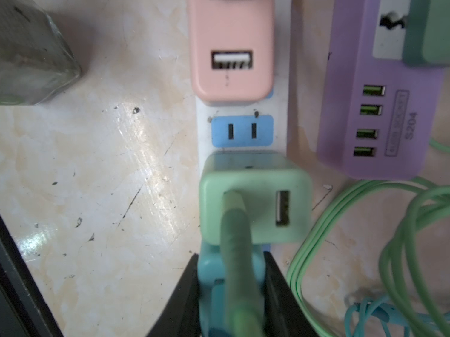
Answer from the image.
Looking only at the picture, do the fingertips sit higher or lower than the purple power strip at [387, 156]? Lower.
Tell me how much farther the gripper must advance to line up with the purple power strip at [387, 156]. ~3.7cm.
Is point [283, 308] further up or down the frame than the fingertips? Down.
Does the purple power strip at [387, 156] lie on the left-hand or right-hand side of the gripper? Right.
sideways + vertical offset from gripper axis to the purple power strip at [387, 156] Right 9.0cm, up 3.3cm.
